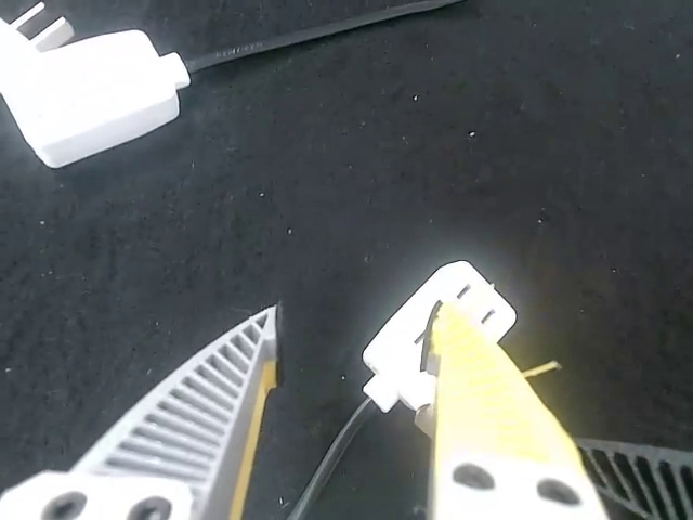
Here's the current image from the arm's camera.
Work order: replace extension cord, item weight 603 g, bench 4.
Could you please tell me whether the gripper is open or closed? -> The gripper is open, with a clear gap between its two fingers.
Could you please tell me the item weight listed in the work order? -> 603 g
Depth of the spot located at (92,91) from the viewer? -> 0.167 m
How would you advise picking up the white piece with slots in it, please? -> Please grip it gently by its solid body rather than pulling on its cord.
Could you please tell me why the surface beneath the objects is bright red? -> The surface is actually black or very dark, not bright red.
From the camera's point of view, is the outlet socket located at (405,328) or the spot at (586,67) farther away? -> The spot at (586,67)
